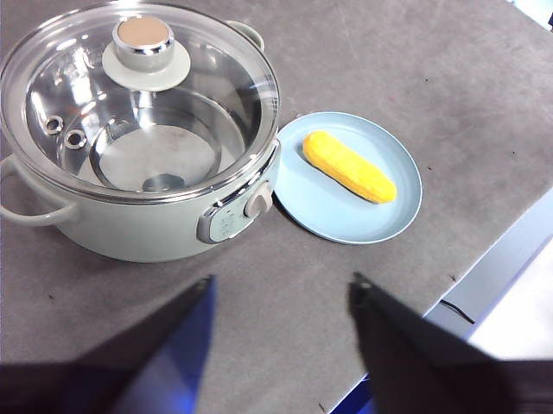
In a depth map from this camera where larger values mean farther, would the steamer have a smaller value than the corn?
yes
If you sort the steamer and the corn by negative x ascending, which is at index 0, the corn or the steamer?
the corn
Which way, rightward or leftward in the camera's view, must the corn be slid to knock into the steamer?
leftward
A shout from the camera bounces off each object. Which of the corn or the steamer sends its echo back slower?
the corn
